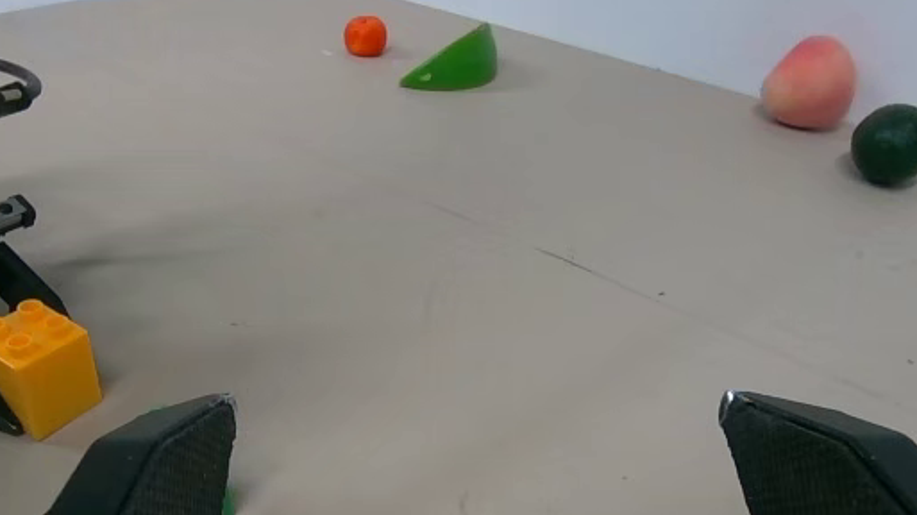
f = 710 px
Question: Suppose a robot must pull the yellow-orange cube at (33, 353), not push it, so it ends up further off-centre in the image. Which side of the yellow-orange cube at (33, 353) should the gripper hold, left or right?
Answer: left

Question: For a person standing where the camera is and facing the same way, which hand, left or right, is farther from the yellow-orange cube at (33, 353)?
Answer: right

